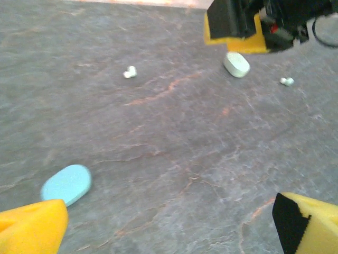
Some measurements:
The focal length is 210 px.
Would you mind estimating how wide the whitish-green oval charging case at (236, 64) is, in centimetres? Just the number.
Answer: 5.8
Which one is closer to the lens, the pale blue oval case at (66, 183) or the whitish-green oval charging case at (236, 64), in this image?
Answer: pale blue oval case
